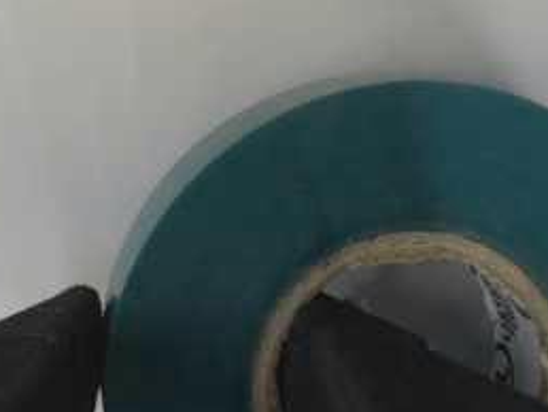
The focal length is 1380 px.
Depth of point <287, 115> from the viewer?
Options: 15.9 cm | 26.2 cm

15.9 cm

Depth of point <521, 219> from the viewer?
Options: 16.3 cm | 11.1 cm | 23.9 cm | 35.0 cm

16.3 cm

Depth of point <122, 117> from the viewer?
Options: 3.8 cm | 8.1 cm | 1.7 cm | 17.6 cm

17.6 cm

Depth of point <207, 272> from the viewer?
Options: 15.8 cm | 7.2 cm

15.8 cm

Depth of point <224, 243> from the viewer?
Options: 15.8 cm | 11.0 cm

15.8 cm

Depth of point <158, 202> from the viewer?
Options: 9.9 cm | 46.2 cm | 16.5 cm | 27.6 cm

16.5 cm

